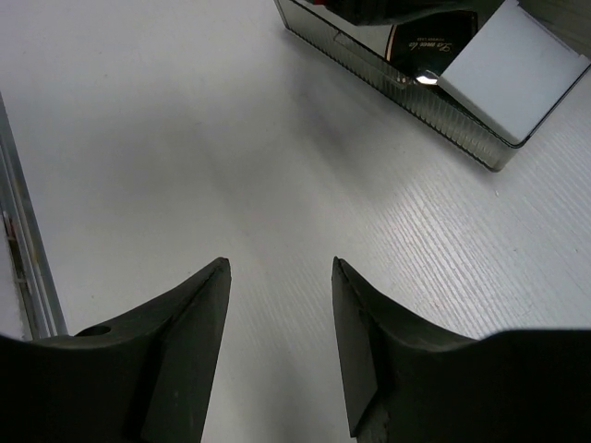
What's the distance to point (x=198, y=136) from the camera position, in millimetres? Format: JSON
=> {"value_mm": 348}
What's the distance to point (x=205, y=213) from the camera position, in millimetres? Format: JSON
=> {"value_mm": 326}
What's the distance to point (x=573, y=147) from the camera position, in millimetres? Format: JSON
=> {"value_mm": 260}
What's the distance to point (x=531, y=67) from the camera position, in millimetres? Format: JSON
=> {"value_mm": 253}
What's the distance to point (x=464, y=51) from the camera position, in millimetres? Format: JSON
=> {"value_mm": 256}
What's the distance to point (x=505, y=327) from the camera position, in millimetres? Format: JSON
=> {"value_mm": 246}
